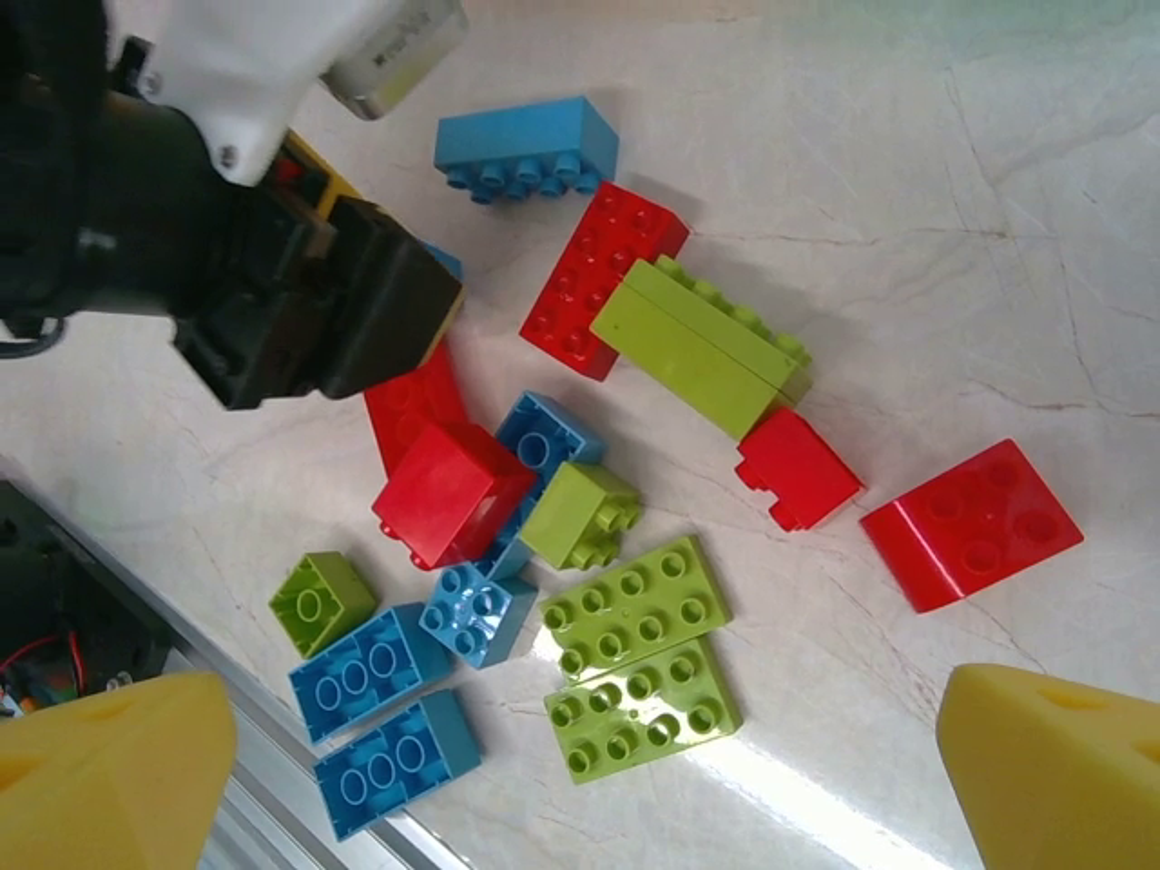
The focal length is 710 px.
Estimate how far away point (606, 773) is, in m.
0.242
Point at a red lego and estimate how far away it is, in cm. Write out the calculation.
Pixel: (985, 521)
Opposite edges: (892, 572), (1048, 487)
Apparent size = sqrt((1048 - 892)^2 + (572 - 487)^2) = 178 px
Physical size: about 4.6 cm
Depth = focal length * physical size / apparent size = 710 * 4.6 / 178 = 18.3 cm
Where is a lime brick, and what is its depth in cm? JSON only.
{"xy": [662, 705], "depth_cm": 23.7}
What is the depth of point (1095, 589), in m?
0.194
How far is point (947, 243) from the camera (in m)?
0.219
